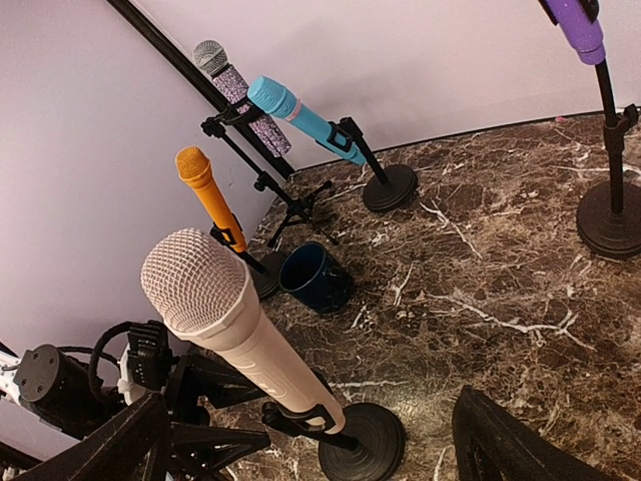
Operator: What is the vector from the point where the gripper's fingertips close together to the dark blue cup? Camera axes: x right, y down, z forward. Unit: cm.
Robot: (2.1, 1.9, 40.1)
